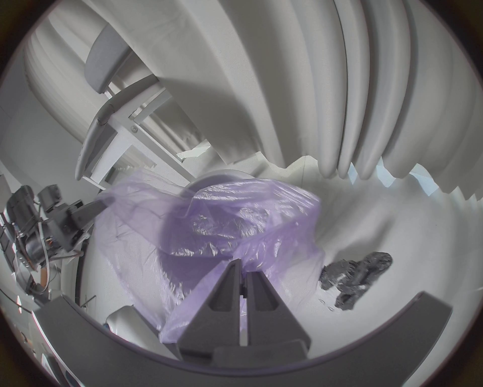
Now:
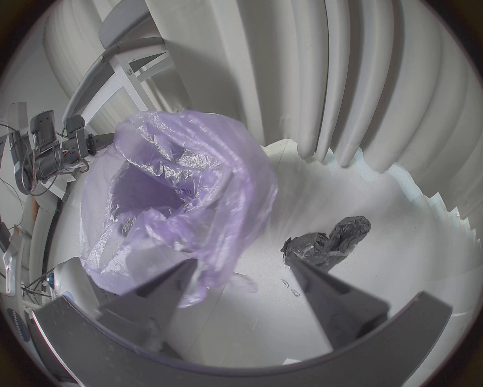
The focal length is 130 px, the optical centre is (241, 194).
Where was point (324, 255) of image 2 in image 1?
[354, 288]
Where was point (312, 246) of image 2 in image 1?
[344, 275]
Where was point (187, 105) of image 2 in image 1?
[194, 131]
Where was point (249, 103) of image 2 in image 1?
[264, 130]
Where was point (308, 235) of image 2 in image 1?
[340, 264]
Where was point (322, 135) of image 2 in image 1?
[343, 154]
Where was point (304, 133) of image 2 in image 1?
[325, 155]
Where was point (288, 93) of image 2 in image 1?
[303, 113]
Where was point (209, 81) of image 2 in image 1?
[217, 112]
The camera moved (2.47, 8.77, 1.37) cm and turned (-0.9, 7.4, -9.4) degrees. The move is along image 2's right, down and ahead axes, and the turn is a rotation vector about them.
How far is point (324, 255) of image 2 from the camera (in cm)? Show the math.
Same point in image 1: (354, 288)
Lens distortion: too large to triangulate
Depth ≈ 13.7 cm
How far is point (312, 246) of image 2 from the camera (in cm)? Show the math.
Same point in image 1: (344, 275)
Lens distortion: too large to triangulate
Depth ≈ 18.1 cm
